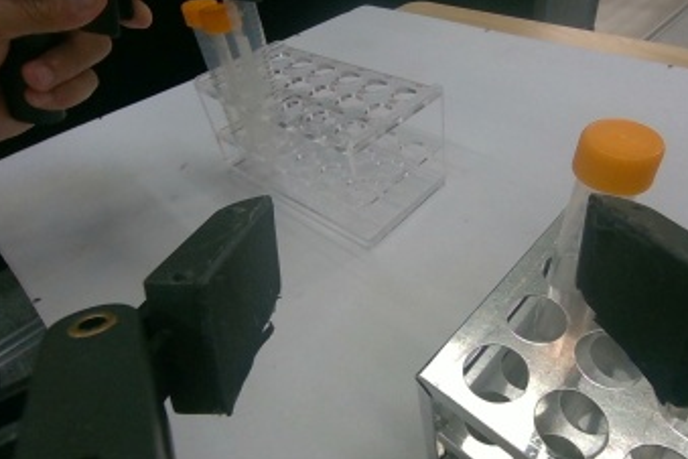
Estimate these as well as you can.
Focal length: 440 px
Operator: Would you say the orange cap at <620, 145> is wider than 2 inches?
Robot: no
